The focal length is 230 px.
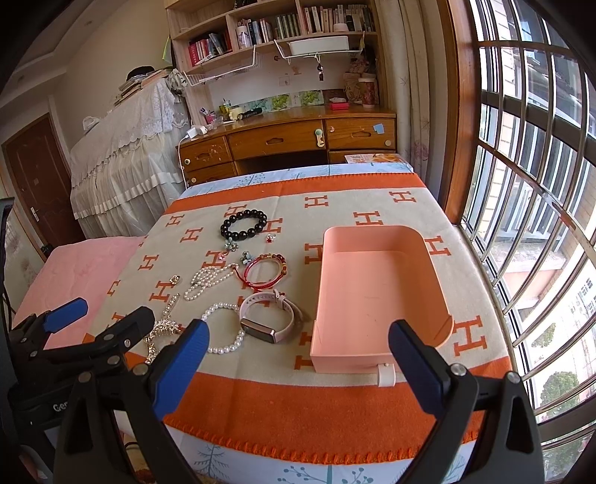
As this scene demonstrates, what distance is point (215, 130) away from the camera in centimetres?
109.7

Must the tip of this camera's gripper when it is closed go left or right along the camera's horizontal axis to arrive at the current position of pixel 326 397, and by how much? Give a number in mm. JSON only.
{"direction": "right", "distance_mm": 26}

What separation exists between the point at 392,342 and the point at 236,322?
212 mm

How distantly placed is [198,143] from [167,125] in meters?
0.333

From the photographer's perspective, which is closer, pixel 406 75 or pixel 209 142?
pixel 406 75

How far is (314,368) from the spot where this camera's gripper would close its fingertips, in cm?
9.8

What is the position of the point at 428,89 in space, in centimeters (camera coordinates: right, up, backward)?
(54.8, 70.6, -64.4)

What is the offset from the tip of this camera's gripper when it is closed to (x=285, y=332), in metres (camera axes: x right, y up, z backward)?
(-0.015, -0.046, -0.108)

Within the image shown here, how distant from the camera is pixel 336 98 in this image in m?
1.171

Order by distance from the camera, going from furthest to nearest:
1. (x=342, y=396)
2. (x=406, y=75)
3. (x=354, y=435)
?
(x=406, y=75), (x=342, y=396), (x=354, y=435)

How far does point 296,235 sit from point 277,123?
0.836m

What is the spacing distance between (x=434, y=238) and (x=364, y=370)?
23.9 centimetres

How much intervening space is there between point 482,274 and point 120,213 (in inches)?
83.93

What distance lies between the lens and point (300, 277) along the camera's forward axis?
0.306m

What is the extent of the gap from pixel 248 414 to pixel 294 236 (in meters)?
0.271

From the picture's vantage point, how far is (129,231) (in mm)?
1388

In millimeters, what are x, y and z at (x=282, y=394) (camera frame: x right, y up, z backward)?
(-16, -136, -196)

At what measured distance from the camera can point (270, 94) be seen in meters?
1.261

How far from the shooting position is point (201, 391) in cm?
20.4

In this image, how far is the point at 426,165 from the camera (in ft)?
2.965

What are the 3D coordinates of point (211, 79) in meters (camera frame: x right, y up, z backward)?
(-0.527, 1.068, -0.987)

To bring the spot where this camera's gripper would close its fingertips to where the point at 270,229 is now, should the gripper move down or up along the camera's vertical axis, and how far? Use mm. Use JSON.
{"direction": "up", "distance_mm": 85}

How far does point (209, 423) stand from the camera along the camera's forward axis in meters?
0.175

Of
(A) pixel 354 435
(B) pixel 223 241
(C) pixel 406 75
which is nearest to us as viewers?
(A) pixel 354 435

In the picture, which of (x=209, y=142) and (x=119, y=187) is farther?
(x=119, y=187)

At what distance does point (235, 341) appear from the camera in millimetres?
244

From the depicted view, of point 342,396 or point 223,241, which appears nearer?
point 342,396
